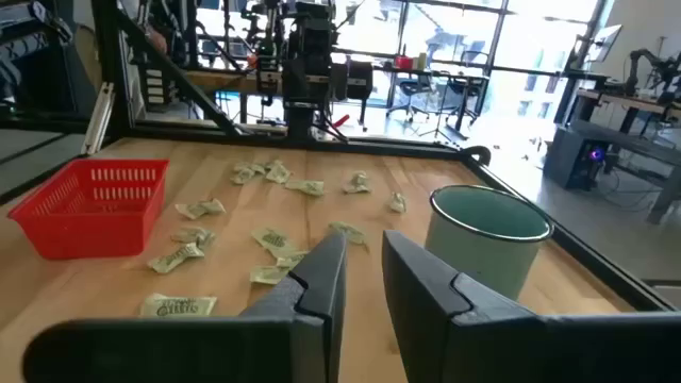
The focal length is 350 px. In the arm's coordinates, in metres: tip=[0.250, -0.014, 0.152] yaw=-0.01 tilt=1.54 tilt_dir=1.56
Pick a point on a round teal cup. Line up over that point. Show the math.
Round teal cup: at (471, 243)
Where the gripper would land: below the image
Offset right in the image ≈ 0.108 m
Offset up in the image ≈ 0.160 m
Image right, in the arm's axes = (cos(yaw), sin(yaw)) = (cos(-0.01), sin(-0.01)) = (1.000, -0.010)
Image up, in the arm's axes = (-sin(yaw), cos(yaw)) = (0.010, 1.000)
Move = offset right × image right + offset up × image up = 0.108 × (1.000, -0.010) + 0.160 × (0.010, 1.000) = (0.110, 0.159) m
New position = tip + move = (0.250, -0.014) + (0.110, 0.159) = (0.360, 0.145) m
Distance to move = √(0.110² + 0.159²) = 0.193 m
Lined up to begin with (within 0.02 m)? 0.193 ≥ 0.02, so no
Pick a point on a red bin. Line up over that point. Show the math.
Red bin: at (86, 217)
Where the gripper would land: below the image
Offset right in the image ≈ -0.240 m
Offset up in the image ≈ 0.192 m
Image right, in the arm's axes = (cos(yaw), sin(yaw)) = (cos(-0.01), sin(-0.01)) = (1.000, -0.010)
Image up, in the arm's axes = (-sin(yaw), cos(yaw)) = (0.010, 1.000)
Move = offset right × image right + offset up × image up = -0.240 × (1.000, -0.010) + 0.192 × (0.010, 1.000) = (-0.238, 0.194) m
New position = tip + move = (0.250, -0.014) + (-0.238, 0.194) = (0.012, 0.180) m
Distance to move = √((-0.238)² + 0.194²) = 0.307 m
Lined up to begin with (within 0.02 m)? 0.307 ≥ 0.02, so no
